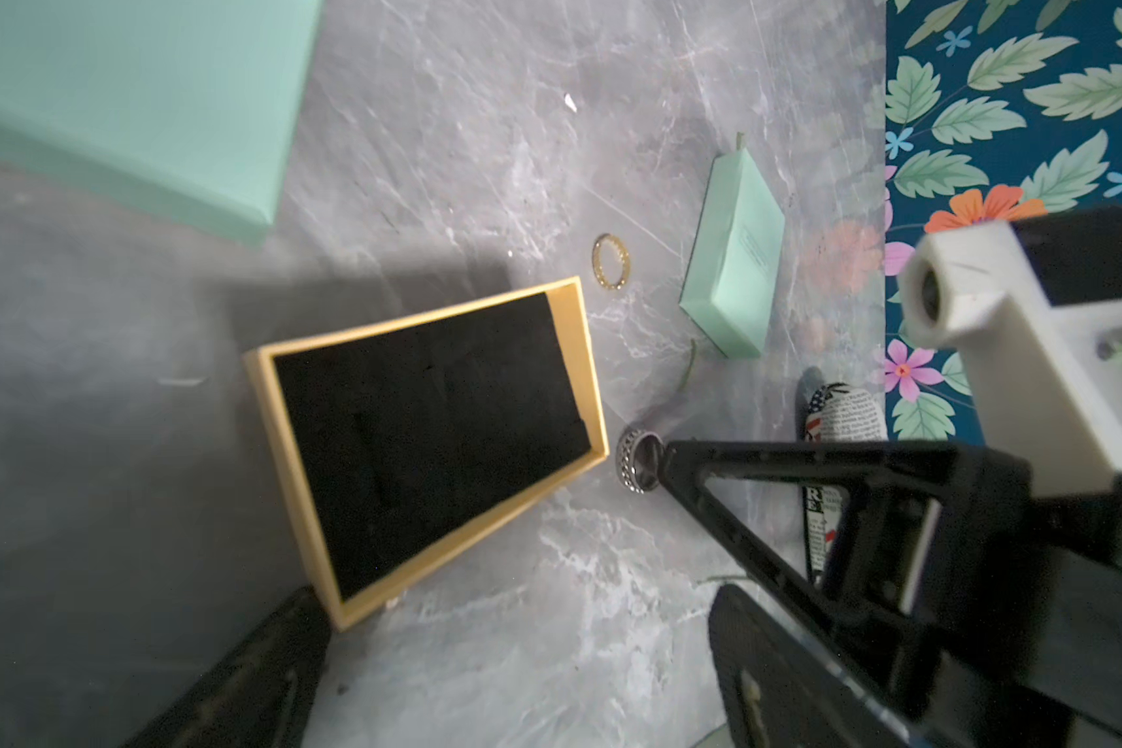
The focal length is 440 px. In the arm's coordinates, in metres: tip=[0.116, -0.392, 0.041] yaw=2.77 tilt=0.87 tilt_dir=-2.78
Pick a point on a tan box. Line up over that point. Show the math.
Tan box: at (350, 607)
Where the gripper would land: (448, 563)
Error right in the picture ≈ -0.033 m
Error up in the picture ≈ 0.005 m (measured parallel to the ground, though from here the point appears below the landing spot)
Picture right, in the arm's axes = (cos(yaw), sin(yaw)) = (cos(2.77), sin(2.77)) = (-0.932, 0.363)
Picture up, in the arm's axes = (-sin(yaw), cos(yaw)) = (-0.363, -0.932)
Move = error right × picture right + error up × picture up = -0.033 × (-0.932, 0.363) + 0.005 × (-0.363, -0.932) = (0.029, -0.017) m
Goal = tip + move = (0.116, -0.392) + (0.029, -0.017) = (0.145, -0.409) m
Distance to move = √(0.029² + (-0.017)²) = 0.034 m
Lined up before moving (within 0.02 m)? 0.034 ≥ 0.02, so no
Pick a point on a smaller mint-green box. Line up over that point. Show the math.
Smaller mint-green box: at (733, 264)
Where the gripper would land: (448, 563)
Error right in the picture ≈ 0.132 m
Error up in the picture ≈ 0.097 m
Picture right, in the arm's axes = (cos(yaw), sin(yaw)) = (cos(2.77), sin(2.77)) = (-0.932, 0.363)
Picture up, in the arm's axes = (-sin(yaw), cos(yaw)) = (-0.363, -0.932)
Move = error right × picture right + error up × picture up = 0.132 × (-0.932, 0.363) + 0.097 × (-0.363, -0.932) = (-0.158, -0.042) m
Goal = tip + move = (0.116, -0.392) + (-0.158, -0.042) = (-0.042, -0.434) m
Distance to move = √((-0.158)² + (-0.042)²) = 0.163 m
Lined up before moving (within 0.02 m)? 0.163 ≥ 0.02, so no
